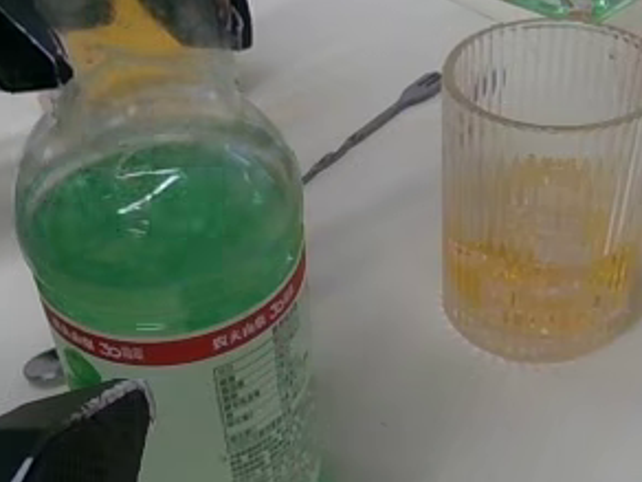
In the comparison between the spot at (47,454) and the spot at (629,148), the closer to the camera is the spot at (47,454).
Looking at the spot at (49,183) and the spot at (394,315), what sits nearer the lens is the spot at (49,183).
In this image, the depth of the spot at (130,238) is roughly 17cm.
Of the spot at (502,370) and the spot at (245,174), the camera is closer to the spot at (245,174).
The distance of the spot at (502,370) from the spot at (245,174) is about 16cm.
